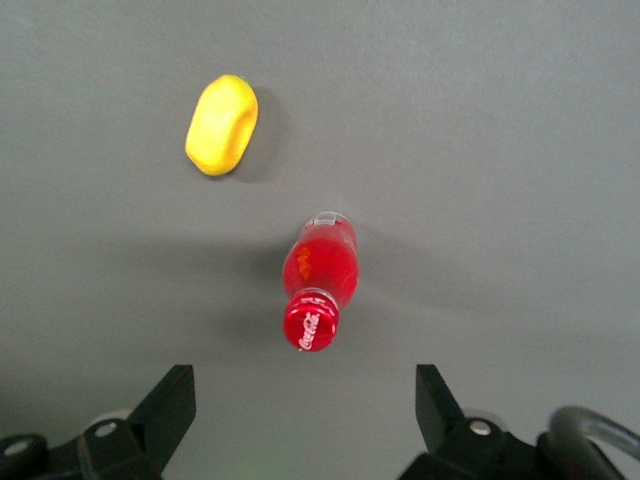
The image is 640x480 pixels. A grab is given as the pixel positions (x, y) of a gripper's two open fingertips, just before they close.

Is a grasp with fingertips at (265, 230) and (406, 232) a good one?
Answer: No

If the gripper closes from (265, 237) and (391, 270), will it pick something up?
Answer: No

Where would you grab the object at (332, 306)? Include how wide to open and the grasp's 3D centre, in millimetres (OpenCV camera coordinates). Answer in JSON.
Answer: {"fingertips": [[270, 295], [357, 307]], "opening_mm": 48, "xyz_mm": [-6, 33, 209]}

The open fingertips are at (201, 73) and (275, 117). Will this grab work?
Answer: Yes

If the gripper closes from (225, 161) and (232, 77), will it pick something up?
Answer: No

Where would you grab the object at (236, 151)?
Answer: [[191, 112], [259, 140]]

